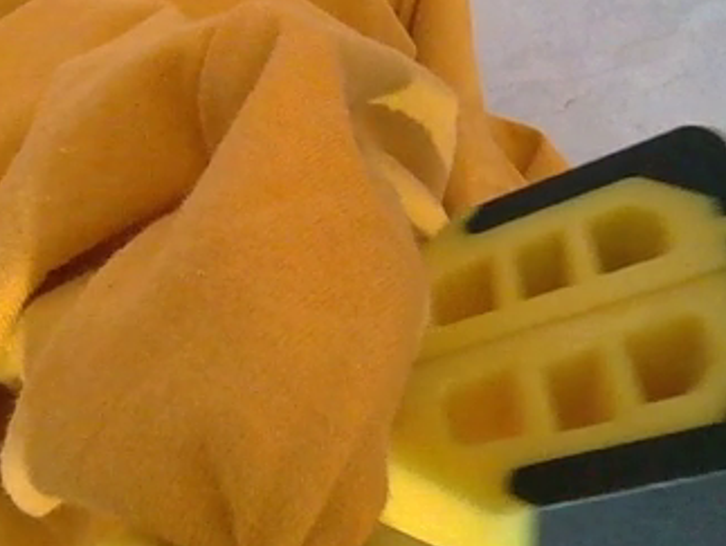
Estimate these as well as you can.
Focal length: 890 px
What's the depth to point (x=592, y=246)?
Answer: 0.125 metres.
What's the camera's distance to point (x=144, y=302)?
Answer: 0.079 metres.
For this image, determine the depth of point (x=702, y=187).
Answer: 0.123 metres.
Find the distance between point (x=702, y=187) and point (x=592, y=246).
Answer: 0.016 metres.
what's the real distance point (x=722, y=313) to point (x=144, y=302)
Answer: 0.066 metres.
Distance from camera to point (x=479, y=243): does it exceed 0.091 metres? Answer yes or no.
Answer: Yes.
